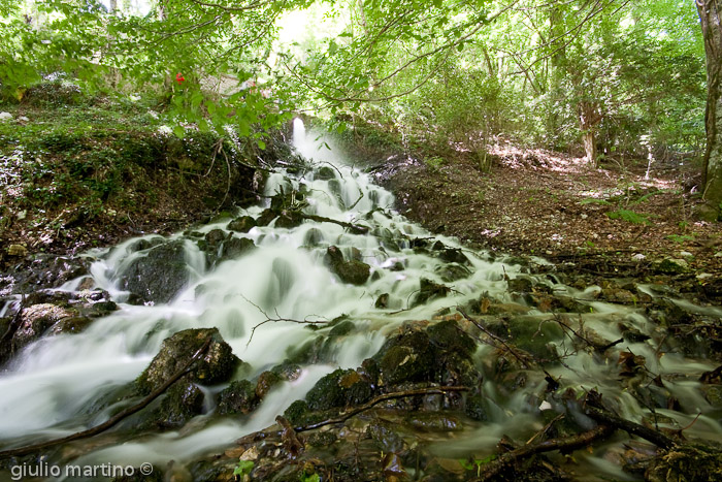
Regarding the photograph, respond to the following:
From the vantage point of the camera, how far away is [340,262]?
5633mm

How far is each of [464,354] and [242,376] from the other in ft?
7.23

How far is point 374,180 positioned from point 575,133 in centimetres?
759

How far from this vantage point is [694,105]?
28.8 feet

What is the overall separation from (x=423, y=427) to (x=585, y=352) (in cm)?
183

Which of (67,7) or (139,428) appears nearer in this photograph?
(139,428)

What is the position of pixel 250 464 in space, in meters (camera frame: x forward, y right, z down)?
(1.92, -0.67, 1.36)

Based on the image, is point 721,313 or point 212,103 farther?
point 721,313

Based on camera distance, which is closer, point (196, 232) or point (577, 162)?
point (196, 232)

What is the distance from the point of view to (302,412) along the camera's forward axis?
2.48 m

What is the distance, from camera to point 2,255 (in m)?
4.66

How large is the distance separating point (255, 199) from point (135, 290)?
4.26 meters

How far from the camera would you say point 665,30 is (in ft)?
40.7

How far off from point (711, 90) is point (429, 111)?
648 centimetres

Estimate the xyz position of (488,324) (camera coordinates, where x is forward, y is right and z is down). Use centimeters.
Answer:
(345, 139, 91)

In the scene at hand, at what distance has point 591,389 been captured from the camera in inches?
87.0

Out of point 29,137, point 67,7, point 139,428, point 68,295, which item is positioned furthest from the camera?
point 29,137

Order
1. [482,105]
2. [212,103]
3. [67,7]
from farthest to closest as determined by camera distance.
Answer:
1. [482,105]
2. [67,7]
3. [212,103]

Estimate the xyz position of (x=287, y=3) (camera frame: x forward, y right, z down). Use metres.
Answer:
(3.64, -0.85, -2.74)

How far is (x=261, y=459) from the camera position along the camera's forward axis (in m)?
1.97

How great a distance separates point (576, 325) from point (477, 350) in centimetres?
120

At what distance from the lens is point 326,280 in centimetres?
551

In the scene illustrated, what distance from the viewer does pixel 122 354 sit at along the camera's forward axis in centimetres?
380
